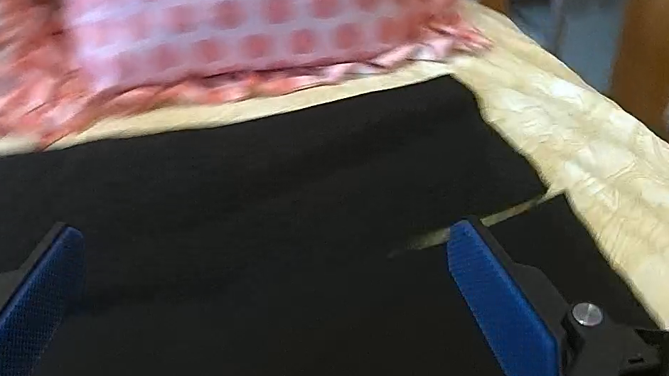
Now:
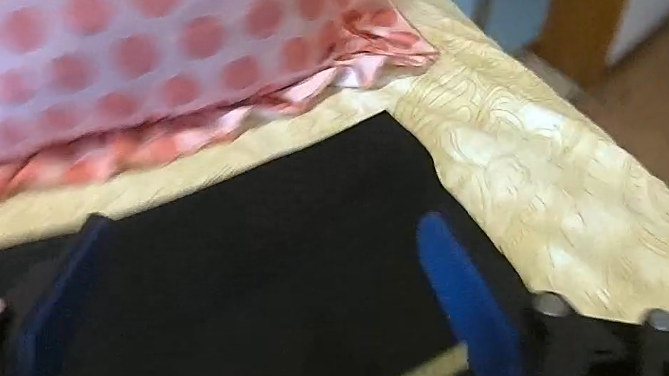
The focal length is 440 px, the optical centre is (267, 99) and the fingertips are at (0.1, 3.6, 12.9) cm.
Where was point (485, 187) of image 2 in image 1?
[518, 124]
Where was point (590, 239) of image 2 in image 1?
[599, 165]
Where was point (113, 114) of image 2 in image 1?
[251, 53]
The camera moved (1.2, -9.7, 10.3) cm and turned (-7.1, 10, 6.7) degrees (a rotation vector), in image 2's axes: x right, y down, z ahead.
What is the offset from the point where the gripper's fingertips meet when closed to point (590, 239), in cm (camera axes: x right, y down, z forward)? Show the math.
Same point in image 1: (599, 165)
Lens distortion: too large to triangulate
Estimated depth ≈ 20.4 cm
Right of the camera ≈ 19.7 cm
Down from the camera ≈ 8.6 cm
From the fingertips = (right, down, depth) - fingertips = (19.7, 8.6, 20.4) - (0.1, 3.6, 12.9) = (19.6, 5.0, 7.5) cm
Between the fingers? no
